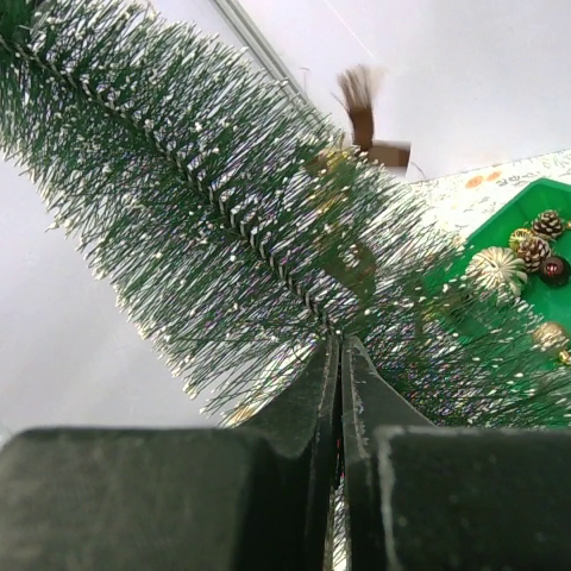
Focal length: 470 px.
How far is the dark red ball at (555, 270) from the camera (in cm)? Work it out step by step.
Actual size: about 3.5 cm
Endpoints: (555, 256), (555, 286)
Size in pixels = 286 - 256 = 30 px
Distance = focal length * actual size / size in pixels = 470 * 3.5 / 30 = 54.8 cm
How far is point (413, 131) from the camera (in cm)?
90.5
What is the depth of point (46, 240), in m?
0.73
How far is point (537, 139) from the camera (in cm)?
77.3
